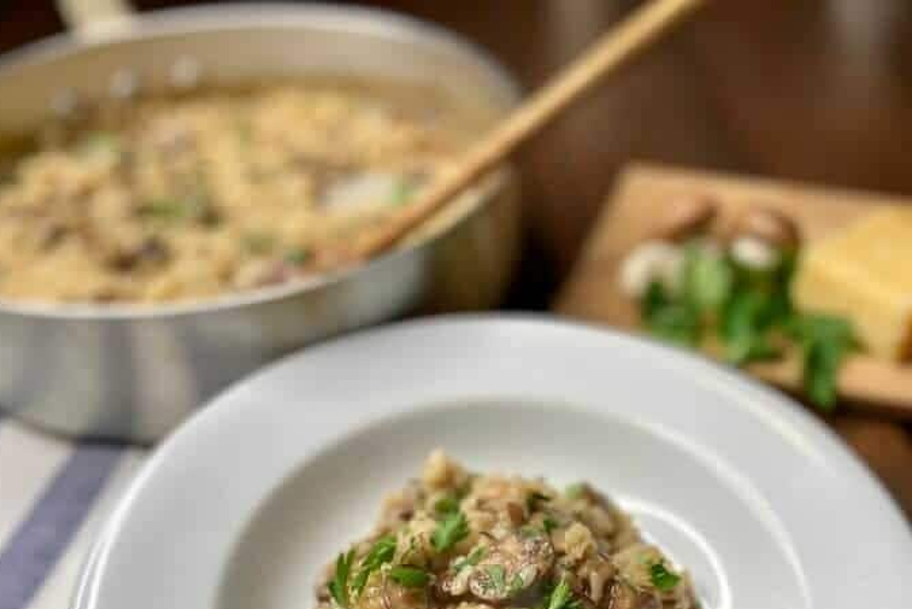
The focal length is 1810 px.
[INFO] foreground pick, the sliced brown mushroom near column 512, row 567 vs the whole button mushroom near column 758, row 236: The sliced brown mushroom
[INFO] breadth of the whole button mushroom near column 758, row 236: 36 mm
